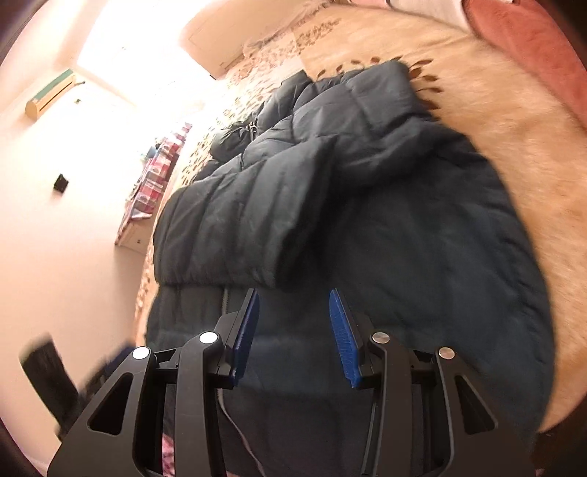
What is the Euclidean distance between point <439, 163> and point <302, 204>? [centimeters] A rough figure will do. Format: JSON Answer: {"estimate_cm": 12}
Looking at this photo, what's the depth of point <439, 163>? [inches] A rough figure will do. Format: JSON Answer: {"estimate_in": 6}
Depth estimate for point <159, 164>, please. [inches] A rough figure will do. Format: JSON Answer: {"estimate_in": 60}
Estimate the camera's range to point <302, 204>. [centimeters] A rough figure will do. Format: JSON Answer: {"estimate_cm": 17}
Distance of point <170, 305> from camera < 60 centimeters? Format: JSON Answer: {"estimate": true}
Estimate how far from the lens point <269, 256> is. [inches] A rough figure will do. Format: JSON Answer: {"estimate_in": 7}
